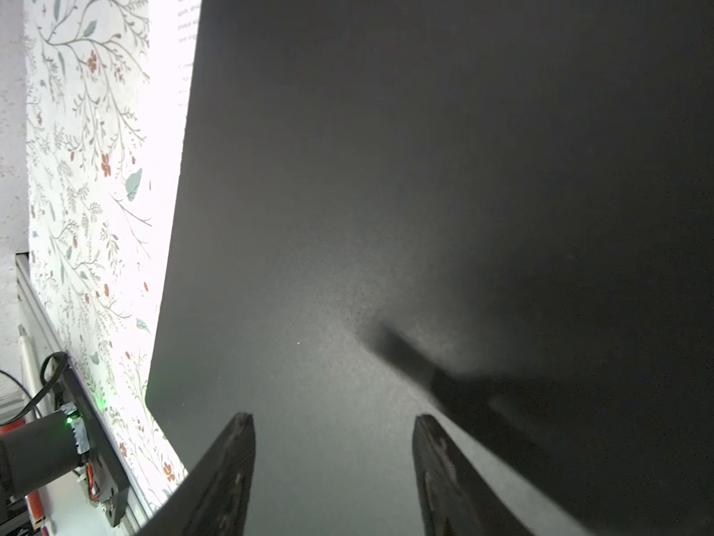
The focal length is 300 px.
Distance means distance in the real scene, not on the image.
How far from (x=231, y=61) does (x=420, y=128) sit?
4.02 inches

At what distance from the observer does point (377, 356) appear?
4.61 inches

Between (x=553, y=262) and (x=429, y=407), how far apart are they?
0.196 ft

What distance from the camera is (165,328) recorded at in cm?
20.5

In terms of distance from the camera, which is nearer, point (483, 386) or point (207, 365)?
point (483, 386)

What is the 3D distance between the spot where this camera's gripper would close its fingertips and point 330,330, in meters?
0.04

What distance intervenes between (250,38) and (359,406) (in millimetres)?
157

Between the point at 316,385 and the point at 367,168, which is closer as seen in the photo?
the point at 367,168

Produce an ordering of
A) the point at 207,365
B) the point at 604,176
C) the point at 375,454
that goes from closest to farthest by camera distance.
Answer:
the point at 604,176
the point at 375,454
the point at 207,365

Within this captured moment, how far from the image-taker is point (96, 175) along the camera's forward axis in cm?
23.9

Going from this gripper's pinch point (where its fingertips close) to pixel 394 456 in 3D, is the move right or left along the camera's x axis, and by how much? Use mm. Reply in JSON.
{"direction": "right", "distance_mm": 22}

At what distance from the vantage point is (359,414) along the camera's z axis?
0.13 metres

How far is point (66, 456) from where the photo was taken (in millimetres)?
278

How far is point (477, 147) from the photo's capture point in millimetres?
90

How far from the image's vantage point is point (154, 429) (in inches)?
9.35

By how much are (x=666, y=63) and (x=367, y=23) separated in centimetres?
8.0

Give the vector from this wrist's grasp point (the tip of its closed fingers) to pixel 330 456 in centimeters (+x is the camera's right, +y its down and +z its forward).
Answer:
(-0.5, 3.2, 4.3)

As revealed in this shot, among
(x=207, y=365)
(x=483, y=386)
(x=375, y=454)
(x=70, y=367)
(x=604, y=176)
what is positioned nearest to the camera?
(x=604, y=176)

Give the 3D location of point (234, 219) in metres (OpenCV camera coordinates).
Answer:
(-0.064, -0.024, 0.150)

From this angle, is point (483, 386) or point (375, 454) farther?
point (375, 454)

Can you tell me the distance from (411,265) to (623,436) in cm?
6.8

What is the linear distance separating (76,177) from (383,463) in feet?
1.14

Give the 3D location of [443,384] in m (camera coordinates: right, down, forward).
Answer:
(0.029, 0.037, 0.105)

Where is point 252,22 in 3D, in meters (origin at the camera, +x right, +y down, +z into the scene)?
(-0.046, -0.102, 0.126)

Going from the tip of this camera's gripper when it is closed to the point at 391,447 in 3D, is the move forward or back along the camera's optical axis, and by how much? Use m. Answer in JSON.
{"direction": "forward", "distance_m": 0.025}

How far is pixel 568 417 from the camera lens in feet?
0.29

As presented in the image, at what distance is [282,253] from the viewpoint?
135 mm
